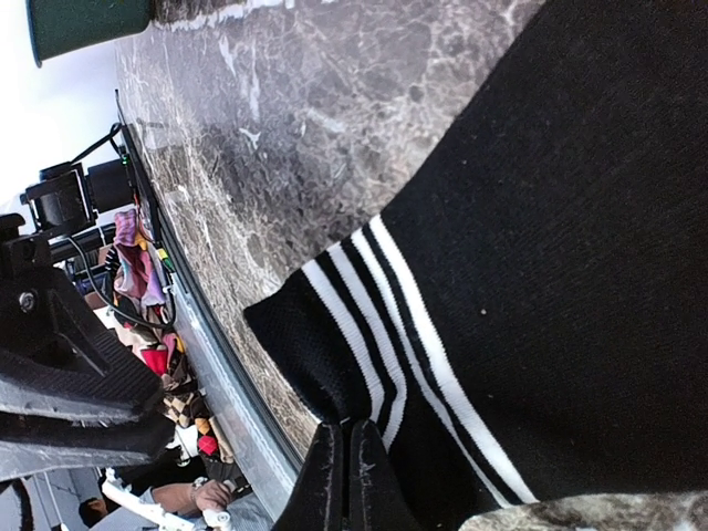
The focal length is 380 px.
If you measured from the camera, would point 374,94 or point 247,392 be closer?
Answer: Point 374,94
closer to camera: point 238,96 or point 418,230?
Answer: Point 418,230
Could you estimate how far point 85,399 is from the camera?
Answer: Approximately 7.5 cm
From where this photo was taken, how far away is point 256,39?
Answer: Approximately 10.4 cm
